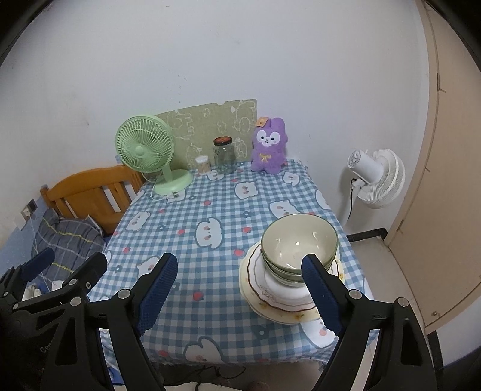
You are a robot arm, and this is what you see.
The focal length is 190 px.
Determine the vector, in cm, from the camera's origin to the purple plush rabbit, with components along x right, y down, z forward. 11.5, -24.6, 65.1
